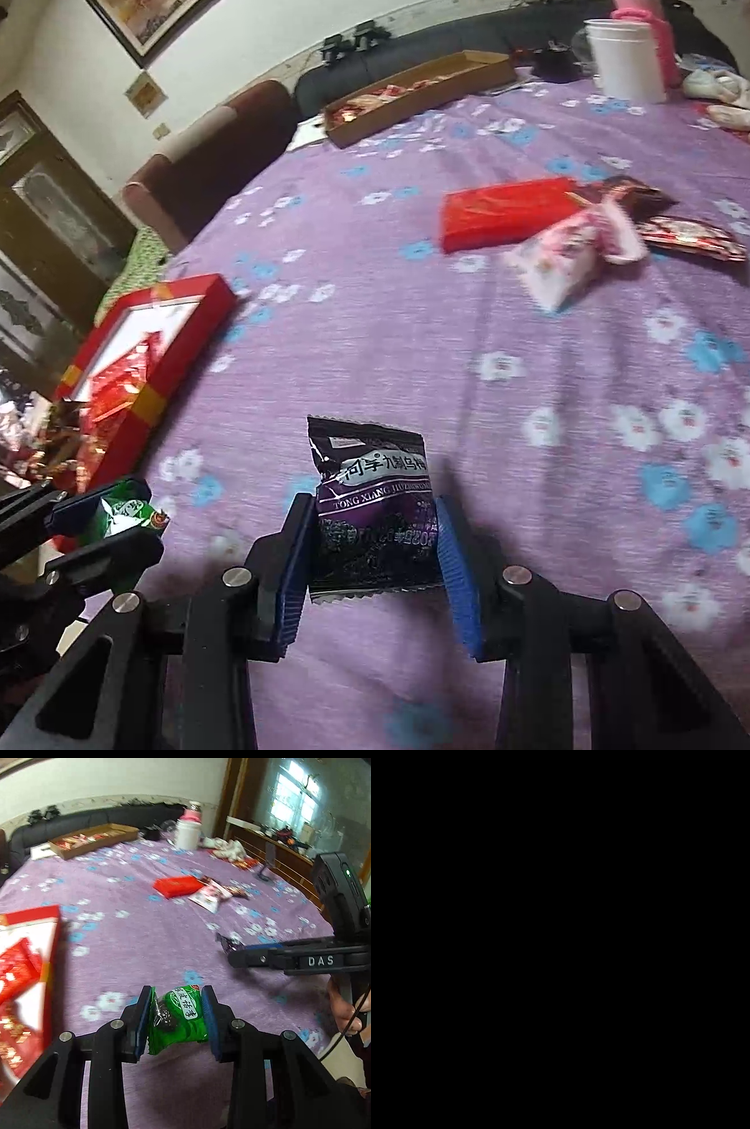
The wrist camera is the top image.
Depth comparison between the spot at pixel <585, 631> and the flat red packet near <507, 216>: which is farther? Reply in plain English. Comparing the spot at pixel <585, 631> with the flat red packet near <507, 216>, the object at greater depth is the flat red packet near <507, 216>.
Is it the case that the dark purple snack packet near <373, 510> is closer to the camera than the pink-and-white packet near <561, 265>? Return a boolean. True
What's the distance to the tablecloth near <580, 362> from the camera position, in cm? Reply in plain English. The camera is separated from the tablecloth near <580, 362> by 15 cm.
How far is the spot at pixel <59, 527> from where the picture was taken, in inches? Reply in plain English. From the lens, the spot at pixel <59, 527> is about 5 in away.
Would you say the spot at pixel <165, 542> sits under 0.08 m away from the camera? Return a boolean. False
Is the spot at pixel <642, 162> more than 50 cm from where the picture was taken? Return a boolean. False
